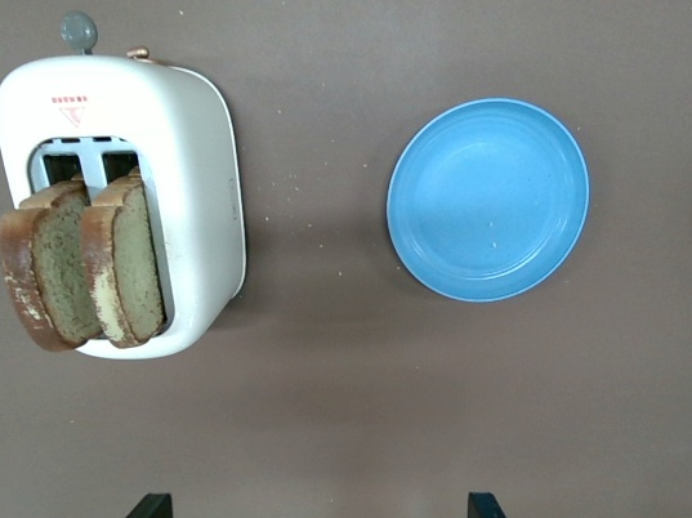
Q1. Turning the camera which way, right or left, would fail to move the blue plate at pixel column 487, row 202 toward the centre of the frame?
A1. left

Q2. If each half of the frame held a separate inventory, which half's inventory, right or left, would contain the blue plate at pixel column 487, row 202?
A2. right

